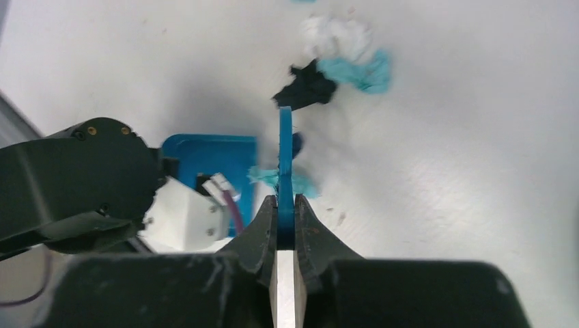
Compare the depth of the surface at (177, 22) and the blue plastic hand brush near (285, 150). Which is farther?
I think the surface at (177, 22).
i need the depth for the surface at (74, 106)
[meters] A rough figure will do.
Approximately 0.45 m.
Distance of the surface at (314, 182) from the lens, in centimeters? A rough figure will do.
About 33 cm from the camera.
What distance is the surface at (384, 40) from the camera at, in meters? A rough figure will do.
It's 0.28 m away.
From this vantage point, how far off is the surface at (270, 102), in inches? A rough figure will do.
Maybe 13 in.
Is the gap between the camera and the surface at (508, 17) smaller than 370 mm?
yes
